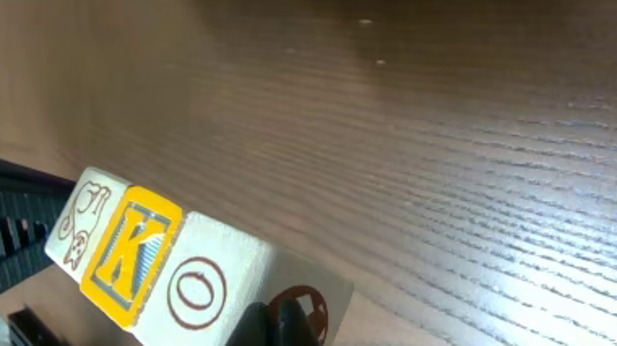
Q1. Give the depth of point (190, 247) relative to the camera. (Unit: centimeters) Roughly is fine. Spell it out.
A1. Twelve centimetres

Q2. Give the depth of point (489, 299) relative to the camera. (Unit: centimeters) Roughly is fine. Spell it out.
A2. Twenty centimetres

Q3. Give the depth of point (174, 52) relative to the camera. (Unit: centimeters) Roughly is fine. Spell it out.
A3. Thirty-two centimetres

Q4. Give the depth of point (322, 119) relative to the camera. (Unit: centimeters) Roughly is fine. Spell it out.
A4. Twenty-five centimetres

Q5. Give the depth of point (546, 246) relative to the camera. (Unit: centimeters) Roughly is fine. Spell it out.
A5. Nineteen centimetres

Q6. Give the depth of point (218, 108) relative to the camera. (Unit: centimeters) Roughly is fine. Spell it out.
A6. Thirty centimetres

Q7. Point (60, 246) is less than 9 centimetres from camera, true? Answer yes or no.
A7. No

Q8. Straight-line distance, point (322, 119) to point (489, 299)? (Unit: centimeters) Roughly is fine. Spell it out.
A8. Ten centimetres

